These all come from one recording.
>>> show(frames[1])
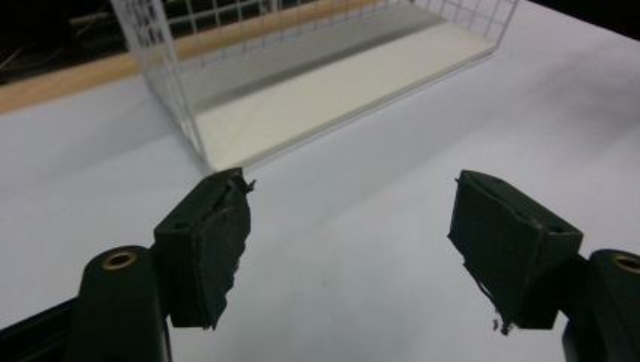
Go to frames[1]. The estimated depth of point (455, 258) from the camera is 9 inches.
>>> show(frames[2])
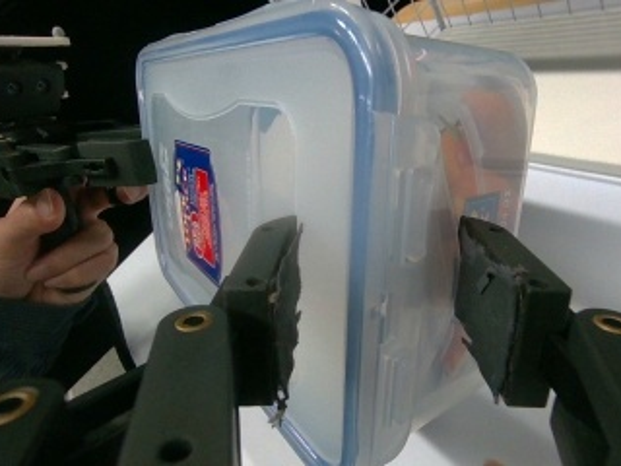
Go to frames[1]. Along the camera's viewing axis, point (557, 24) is 20 inches out.
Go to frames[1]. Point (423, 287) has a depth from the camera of 9 inches.
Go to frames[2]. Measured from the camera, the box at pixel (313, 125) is 4 inches away.
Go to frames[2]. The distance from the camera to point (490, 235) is 4 inches.
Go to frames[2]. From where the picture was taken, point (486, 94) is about 4 inches away.
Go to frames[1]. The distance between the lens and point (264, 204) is 10 inches.
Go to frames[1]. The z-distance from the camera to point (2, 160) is 11 inches.
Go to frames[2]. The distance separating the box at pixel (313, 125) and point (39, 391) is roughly 3 inches.
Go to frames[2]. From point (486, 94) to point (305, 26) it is 2 inches.
